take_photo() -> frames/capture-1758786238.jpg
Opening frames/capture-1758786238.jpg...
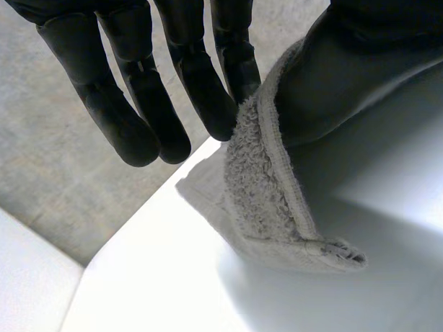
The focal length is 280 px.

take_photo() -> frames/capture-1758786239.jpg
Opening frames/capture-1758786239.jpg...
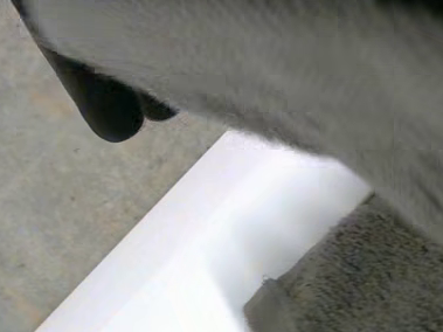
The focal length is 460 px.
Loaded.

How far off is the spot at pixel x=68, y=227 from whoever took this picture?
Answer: About 48.5 cm.
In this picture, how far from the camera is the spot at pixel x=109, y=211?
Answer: Looks like 49.1 cm.
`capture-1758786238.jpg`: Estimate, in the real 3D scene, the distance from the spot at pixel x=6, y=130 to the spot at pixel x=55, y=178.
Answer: Straight line: 12.3 cm.
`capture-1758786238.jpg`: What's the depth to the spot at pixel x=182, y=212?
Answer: That's 39.3 cm.
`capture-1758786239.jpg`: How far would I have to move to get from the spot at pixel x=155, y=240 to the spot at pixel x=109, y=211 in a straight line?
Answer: Estimated: 9.9 cm.
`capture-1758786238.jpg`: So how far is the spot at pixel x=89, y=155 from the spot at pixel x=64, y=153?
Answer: I'd say 4.7 cm.
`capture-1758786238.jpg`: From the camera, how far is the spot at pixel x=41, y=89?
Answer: Maybe 52.8 cm.
